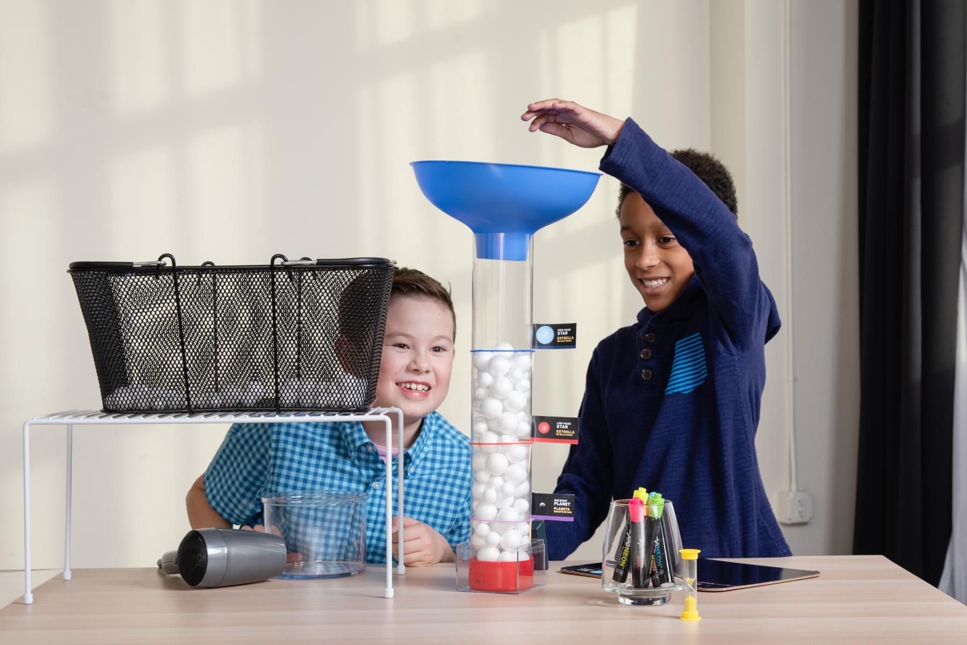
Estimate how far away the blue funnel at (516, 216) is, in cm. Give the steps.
Edges: (410, 165), (599, 180)
Actual size across the line of sight ≈ 24.7 cm
Size in the image = √((599 − 410)² + (180 − 165)²) = 190 px
Focal length ≈ 2150 px
Distance from the camera = focal length × actual size / size in the image = 2150 × 24.7 / 190 = 279.5 cm
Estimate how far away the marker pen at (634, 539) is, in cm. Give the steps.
Edges: (644, 488), (633, 585)
Actual size across the line of sight ≈ 12.4 cm
Size in the image = √((644 − 633)² + (585 − 488)²) = 98 px
Distance from the camera = focal length × actual size / size in the image = 2150 × 12.4 / 98 = 272.0 cm
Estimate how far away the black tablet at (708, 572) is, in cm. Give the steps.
Edges: (560, 571), (818, 572)
Actual size across the line of sight ≈ 34.5 cm
Size in the image = √((818 − 560)² + (572 − 571)²) = 258 px
Distance from the camera = focal length × actual size / size in the image = 2150 × 34.5 / 258 = 287.5 cm
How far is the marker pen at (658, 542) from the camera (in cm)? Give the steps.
Edges: (651, 492), (662, 586)
Actual size across the line of sight ≈ 11.9 cm
Size in the image = √((662 − 651)² + (586 − 492)²) = 95 px
Distance from the camera = focal length × actual size / size in the image = 2150 × 11.9 / 95 = 269.3 cm
